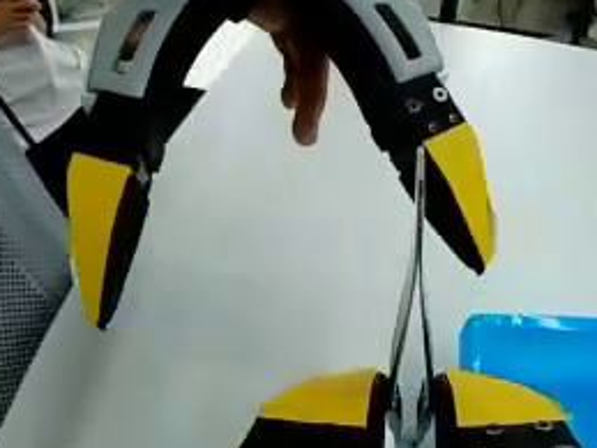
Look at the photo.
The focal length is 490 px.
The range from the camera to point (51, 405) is 23.1 cm.
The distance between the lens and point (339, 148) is 40.0 cm.
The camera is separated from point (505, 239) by 31.7 cm.
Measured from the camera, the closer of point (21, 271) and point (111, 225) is point (111, 225).
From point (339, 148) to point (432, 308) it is 17.1 cm.
